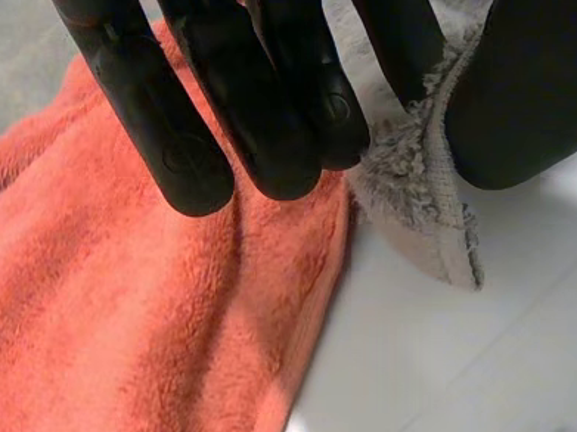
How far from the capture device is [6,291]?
0.224 meters

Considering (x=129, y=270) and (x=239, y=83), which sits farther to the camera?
(x=129, y=270)

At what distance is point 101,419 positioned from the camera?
0.568 ft

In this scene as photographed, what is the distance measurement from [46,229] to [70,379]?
0.222ft

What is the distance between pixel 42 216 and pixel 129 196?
1.43 inches

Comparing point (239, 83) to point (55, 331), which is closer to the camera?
point (239, 83)

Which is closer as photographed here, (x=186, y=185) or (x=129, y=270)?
(x=186, y=185)

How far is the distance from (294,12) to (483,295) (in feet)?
0.258

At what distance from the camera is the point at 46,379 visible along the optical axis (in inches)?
7.82

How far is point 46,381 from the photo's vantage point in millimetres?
198

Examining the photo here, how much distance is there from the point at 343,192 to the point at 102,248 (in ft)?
0.320

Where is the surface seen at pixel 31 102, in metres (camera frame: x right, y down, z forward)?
(-0.248, -0.111, 0.591)

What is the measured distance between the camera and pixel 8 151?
0.279 meters

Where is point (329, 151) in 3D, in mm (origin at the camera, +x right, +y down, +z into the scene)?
(10, -15, 133)

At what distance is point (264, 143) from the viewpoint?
0.411 feet

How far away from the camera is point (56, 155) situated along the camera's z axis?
0.256 metres

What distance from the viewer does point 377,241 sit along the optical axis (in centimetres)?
16.5
